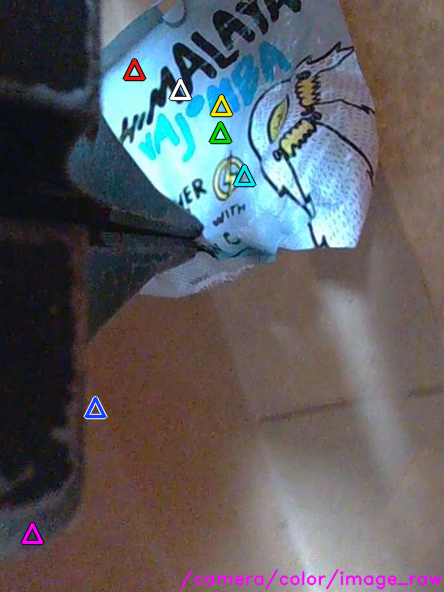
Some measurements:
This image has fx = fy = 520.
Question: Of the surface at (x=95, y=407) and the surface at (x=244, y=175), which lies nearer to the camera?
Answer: The surface at (x=244, y=175).

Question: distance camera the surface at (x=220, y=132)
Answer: Roughly 14.6cm.

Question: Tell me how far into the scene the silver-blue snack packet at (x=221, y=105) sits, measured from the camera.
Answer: Roughly 14.6cm.

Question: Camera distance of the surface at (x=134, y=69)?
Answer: Roughly 15.6cm.

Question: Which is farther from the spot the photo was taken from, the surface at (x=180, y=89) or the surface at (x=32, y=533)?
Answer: The surface at (x=180, y=89).

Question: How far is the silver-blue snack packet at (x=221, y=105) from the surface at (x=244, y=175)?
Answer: Roughly 2.3cm.

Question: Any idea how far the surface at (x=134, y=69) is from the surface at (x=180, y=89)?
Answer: Roughly 1.8cm.

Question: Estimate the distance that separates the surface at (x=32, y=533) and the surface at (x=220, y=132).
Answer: Roughly 12.9cm.

